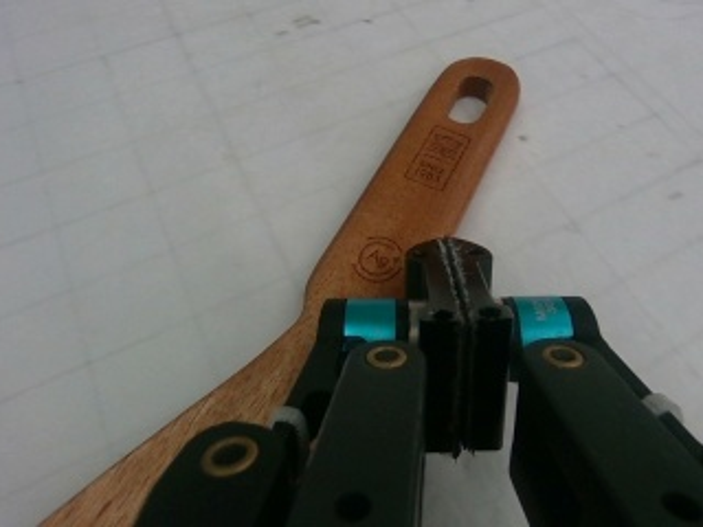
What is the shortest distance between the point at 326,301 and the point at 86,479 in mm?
61

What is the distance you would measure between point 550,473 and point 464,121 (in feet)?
0.34

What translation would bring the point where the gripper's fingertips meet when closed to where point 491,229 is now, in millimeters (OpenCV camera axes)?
(17, -15, 10)

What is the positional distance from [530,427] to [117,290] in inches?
3.83

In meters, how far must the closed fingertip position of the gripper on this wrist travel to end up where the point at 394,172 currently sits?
0.03

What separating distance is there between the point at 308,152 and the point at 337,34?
0.169 feet

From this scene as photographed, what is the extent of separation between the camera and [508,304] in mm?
80

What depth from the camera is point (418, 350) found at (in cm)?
7.0

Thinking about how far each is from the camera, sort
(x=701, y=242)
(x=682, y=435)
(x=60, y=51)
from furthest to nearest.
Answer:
(x=60, y=51)
(x=701, y=242)
(x=682, y=435)

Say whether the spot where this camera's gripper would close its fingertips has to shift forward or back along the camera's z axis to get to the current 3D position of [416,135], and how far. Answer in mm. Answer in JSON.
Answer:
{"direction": "forward", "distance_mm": 19}

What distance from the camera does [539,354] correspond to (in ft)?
0.22

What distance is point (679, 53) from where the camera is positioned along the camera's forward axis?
151 mm

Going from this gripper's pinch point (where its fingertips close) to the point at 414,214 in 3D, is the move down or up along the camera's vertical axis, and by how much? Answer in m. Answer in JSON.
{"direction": "up", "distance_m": 0.019}

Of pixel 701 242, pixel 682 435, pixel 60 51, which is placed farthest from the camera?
pixel 60 51

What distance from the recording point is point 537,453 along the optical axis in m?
0.06

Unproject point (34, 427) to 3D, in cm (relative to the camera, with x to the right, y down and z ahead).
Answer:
(-6.5, 3.4, 10.4)

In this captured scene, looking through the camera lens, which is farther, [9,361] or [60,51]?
[60,51]

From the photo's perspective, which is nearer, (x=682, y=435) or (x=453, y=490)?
(x=682, y=435)

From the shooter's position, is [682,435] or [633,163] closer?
[682,435]

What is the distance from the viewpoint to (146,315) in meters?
0.11

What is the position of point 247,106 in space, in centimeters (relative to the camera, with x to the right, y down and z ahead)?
(-3.0, -4.7, 14.4)

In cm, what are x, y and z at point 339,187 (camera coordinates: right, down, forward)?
(-0.3, -2.0, 12.9)

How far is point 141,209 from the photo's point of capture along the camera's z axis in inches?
5.05

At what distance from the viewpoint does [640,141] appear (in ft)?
0.44

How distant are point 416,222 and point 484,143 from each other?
0.03 meters

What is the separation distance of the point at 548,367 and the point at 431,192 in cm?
6.6

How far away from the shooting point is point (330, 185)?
0.13 m
